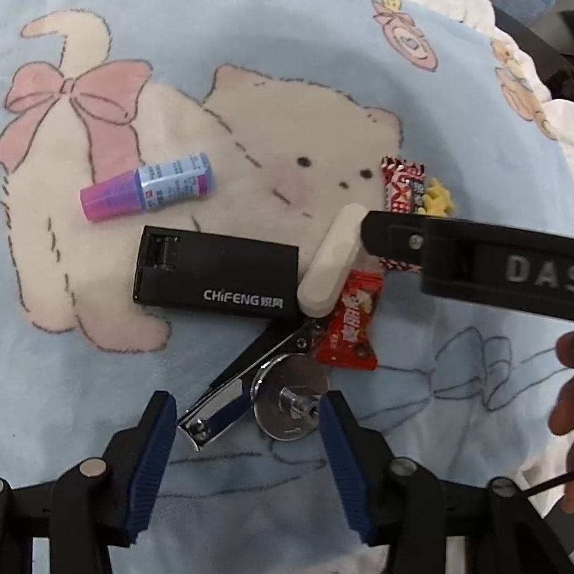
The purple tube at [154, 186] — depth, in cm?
13 cm
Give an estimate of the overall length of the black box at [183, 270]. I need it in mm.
66 mm
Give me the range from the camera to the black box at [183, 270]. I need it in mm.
140 mm
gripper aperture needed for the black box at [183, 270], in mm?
32 mm
